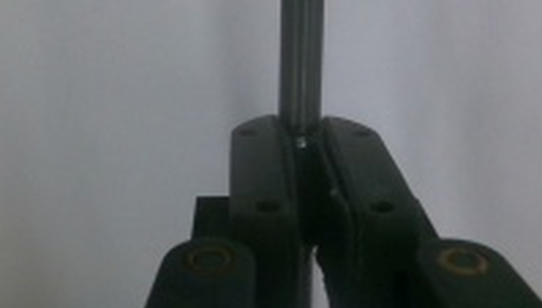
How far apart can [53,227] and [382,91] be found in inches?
4.10

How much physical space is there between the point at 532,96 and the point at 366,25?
5.0 cm

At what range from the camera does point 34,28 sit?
0.172 m

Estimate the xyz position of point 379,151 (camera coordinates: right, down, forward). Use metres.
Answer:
(0.017, -0.001, 0.093)

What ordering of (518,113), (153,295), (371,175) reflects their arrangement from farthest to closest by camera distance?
(518,113) → (371,175) → (153,295)

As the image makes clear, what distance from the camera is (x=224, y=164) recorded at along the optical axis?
0.171m

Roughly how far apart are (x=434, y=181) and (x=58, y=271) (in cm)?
11.2

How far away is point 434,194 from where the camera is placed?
0.558 feet

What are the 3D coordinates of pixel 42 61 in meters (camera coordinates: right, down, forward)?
(-0.068, -0.028, 0.172)

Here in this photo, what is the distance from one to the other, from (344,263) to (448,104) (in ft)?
0.337

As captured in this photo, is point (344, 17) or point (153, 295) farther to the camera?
point (344, 17)

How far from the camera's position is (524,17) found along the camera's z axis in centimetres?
16.8

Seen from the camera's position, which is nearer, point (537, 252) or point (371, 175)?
point (371, 175)

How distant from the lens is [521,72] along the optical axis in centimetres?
16.8

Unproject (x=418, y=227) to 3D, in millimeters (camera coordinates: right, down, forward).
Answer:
(19, 9, 77)

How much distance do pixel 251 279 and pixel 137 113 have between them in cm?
11.3

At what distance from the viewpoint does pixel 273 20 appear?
17.0 centimetres

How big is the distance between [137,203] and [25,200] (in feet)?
0.110

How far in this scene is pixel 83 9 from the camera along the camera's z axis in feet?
0.563

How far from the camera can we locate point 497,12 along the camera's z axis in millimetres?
168

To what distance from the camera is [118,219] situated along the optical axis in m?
0.173

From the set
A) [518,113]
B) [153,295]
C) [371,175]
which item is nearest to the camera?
[153,295]
